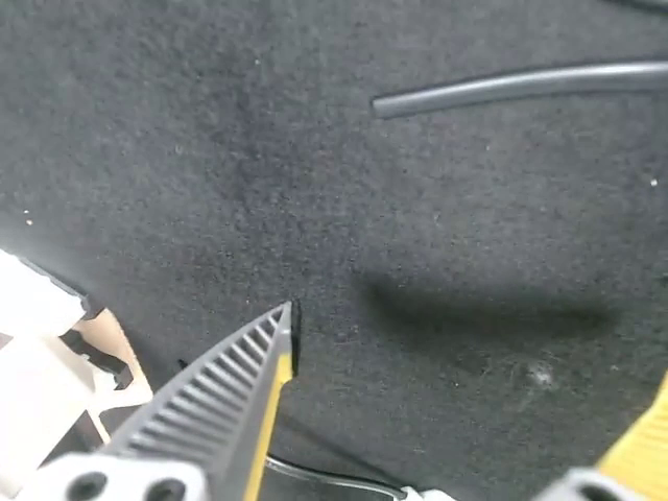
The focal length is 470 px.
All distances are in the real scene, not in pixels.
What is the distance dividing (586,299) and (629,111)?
5.2cm

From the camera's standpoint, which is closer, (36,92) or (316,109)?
(316,109)

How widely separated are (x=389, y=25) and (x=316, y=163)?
0.040 meters

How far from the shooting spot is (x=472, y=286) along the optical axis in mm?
138

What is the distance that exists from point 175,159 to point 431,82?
8.0 cm

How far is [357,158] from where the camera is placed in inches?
4.94

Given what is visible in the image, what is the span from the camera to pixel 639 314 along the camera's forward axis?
0.126 metres

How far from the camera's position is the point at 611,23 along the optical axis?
9.2 centimetres

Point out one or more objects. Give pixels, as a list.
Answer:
- thin cable (522, 85)

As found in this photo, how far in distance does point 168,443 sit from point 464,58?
3.80 inches

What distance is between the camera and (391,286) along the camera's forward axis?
0.148m

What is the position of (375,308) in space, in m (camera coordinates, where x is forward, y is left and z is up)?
(0.155, -0.017, -0.021)

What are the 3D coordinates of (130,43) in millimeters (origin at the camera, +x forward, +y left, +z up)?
(127, 51, 54)

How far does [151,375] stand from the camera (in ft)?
0.751

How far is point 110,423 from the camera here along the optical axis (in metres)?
0.290

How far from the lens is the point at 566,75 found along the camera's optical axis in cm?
9.9

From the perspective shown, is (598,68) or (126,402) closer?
(598,68)

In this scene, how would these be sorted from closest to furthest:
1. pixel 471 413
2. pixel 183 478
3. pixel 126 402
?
pixel 183 478 < pixel 471 413 < pixel 126 402
